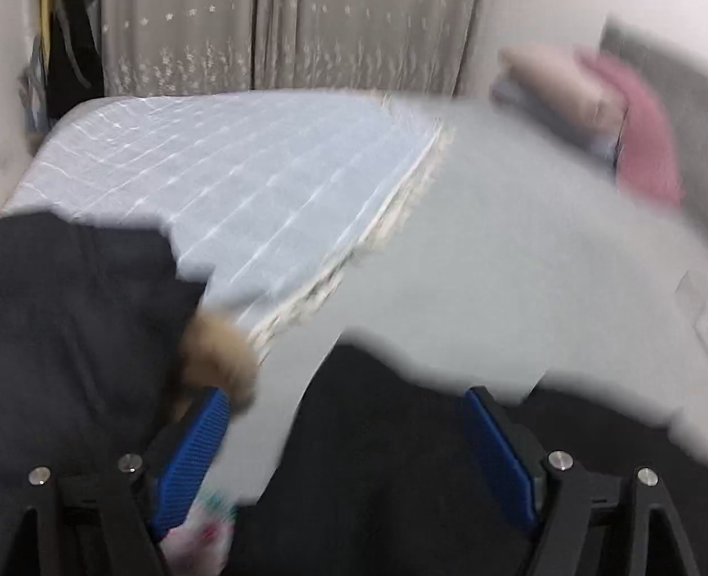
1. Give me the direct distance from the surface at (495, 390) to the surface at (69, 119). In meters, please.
0.993 m
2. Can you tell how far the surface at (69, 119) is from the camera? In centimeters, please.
55.7 cm
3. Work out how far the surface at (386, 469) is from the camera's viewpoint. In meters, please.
0.207 m
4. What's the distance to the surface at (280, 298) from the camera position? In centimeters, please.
31.9 cm
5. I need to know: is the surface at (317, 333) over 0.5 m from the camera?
No
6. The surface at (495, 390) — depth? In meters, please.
0.282 m
